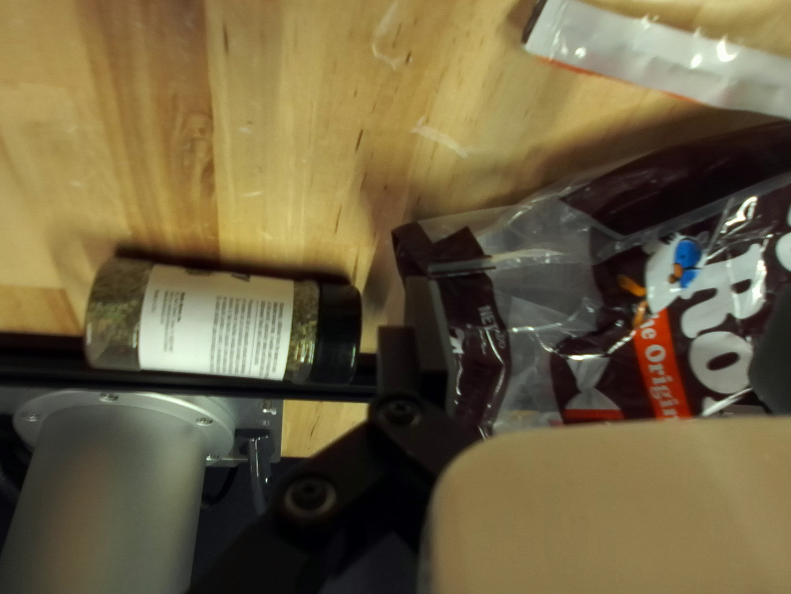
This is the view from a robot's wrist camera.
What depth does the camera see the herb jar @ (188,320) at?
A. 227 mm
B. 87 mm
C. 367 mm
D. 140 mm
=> A. 227 mm
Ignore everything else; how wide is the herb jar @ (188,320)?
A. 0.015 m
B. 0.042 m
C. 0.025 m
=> B. 0.042 m
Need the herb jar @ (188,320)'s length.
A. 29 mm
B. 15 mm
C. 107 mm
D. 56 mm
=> C. 107 mm
